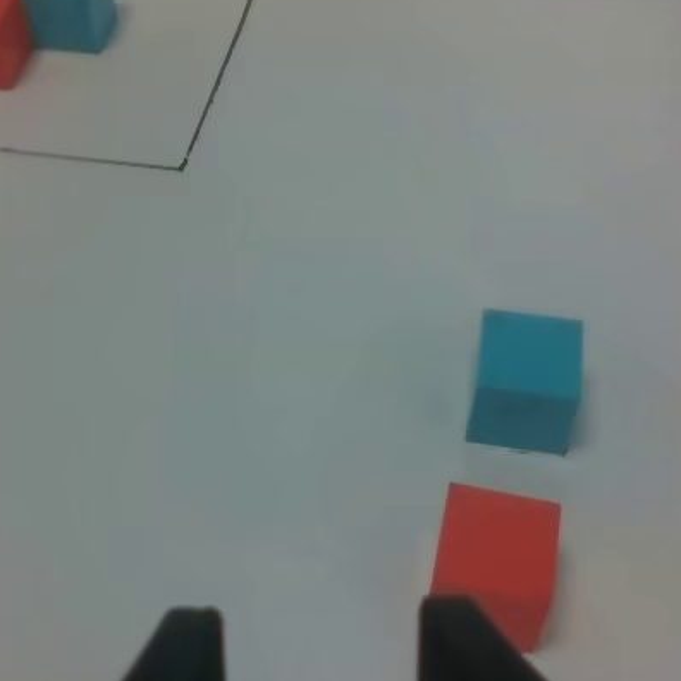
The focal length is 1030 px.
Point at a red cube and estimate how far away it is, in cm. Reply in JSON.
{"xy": [497, 547], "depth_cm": 35.5}
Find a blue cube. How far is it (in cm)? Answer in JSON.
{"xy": [532, 353], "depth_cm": 41.0}
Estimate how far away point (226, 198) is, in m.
0.52
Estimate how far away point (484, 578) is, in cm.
34.8
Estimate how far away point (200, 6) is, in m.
0.63
